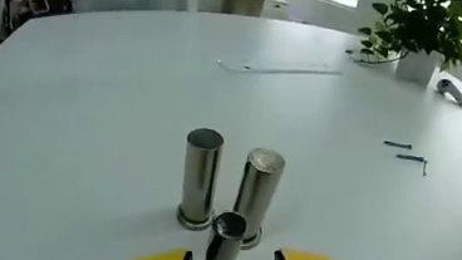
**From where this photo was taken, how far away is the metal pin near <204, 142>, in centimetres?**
Looks like 13.6 centimetres.

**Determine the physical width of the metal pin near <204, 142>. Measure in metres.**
0.018 metres wide.

